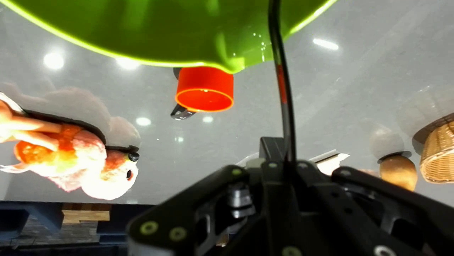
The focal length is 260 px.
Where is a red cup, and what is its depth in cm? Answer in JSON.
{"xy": [206, 88], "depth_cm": 25.0}
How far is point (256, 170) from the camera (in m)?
0.133
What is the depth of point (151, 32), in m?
0.167
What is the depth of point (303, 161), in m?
0.134
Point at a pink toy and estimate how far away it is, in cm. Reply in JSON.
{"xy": [84, 156], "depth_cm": 35.3}
